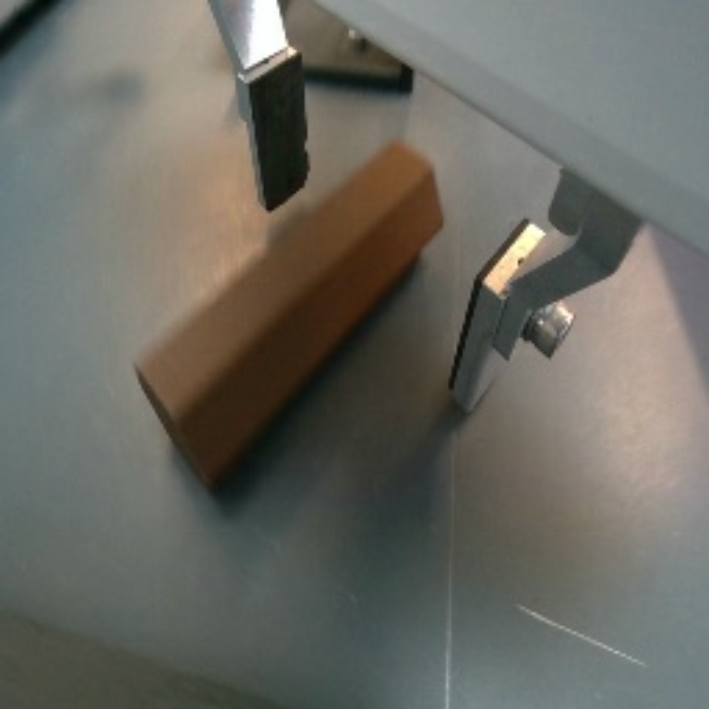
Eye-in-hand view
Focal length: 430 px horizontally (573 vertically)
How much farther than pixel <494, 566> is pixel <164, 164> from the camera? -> 7.9 cm
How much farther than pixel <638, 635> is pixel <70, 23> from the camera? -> 15.2 cm
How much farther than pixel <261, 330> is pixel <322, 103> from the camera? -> 10.2 cm
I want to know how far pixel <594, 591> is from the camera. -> 10.8 cm
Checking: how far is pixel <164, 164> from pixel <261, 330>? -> 11.4 cm
